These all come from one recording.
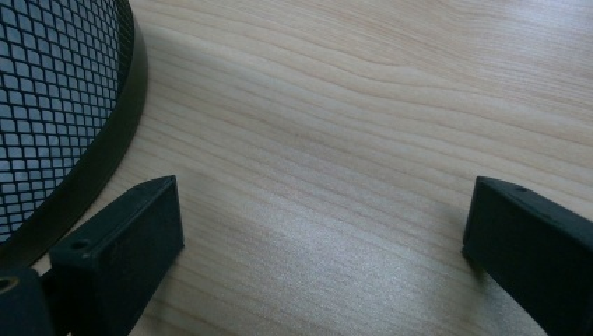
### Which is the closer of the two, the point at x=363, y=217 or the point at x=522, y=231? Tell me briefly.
The point at x=522, y=231 is the nearer one.

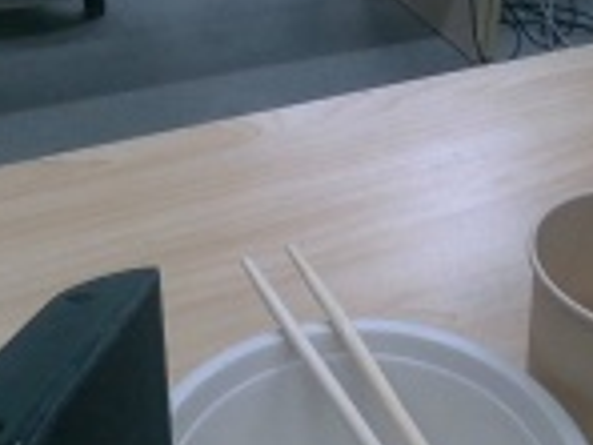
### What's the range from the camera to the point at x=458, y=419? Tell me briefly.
Estimated at 27.4 cm.

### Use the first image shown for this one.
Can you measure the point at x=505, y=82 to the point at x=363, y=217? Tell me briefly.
Just about 8.9 cm.

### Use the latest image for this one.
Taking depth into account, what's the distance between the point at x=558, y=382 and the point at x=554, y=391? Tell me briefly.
Around 0.4 cm.

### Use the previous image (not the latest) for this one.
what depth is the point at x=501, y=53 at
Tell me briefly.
Somewhere near 13.7 cm.

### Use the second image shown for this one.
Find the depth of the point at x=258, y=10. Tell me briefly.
The camera is 210.2 cm from the point at x=258, y=10.

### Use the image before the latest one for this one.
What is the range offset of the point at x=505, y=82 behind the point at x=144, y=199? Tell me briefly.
Estimated 6.1 cm.

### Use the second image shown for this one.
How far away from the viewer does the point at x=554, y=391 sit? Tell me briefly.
About 26.4 cm from the camera.

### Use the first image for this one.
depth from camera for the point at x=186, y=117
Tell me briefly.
It's 12.2 cm away.

